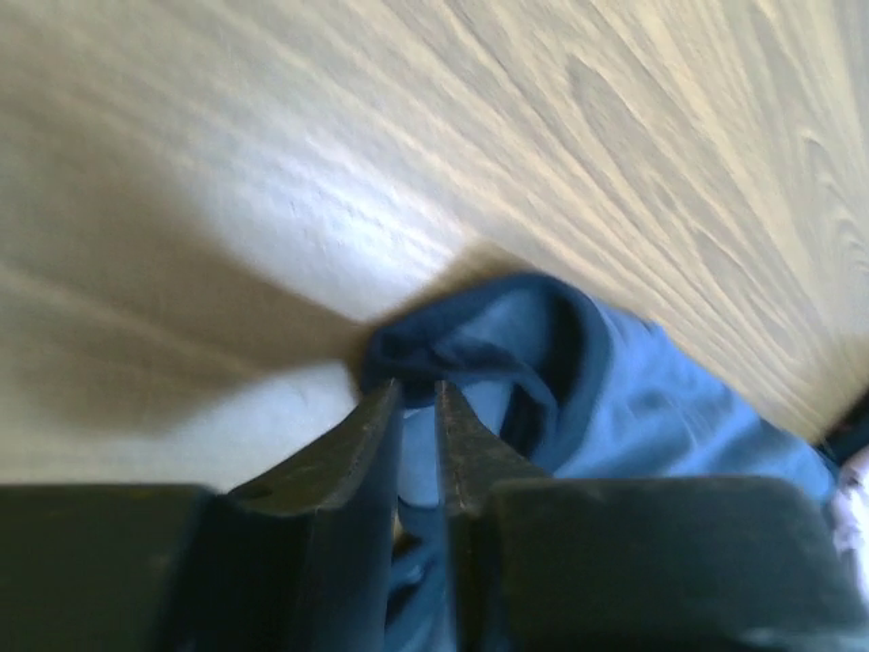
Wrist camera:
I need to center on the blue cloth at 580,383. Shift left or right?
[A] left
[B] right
[B]
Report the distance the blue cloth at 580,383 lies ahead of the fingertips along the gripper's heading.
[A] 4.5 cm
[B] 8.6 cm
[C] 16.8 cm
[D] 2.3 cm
[D]
